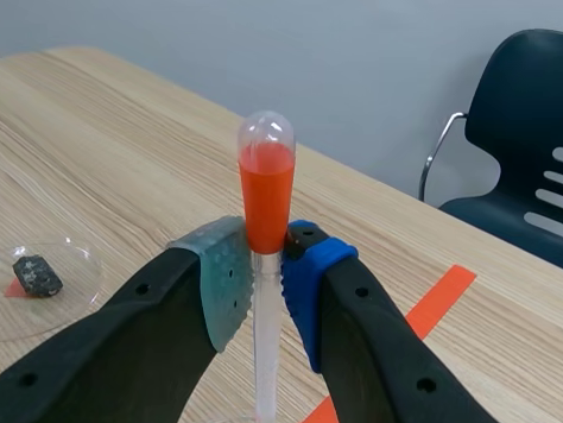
- Between pixel (x=234, y=37) and pixel (x=45, y=189), which is further from where the shot was taken? Tell me briefly.
- Farther: pixel (x=234, y=37)
- Please identify which of pixel (x=62, y=117) and pixel (x=267, y=213) is nearest the camera. Tell me briefly.
- Pixel (x=267, y=213) is in front.
- nearer the camera? pixel (x=141, y=259) or pixel (x=405, y=158)
Tell me briefly.
- Pixel (x=141, y=259), it seems.
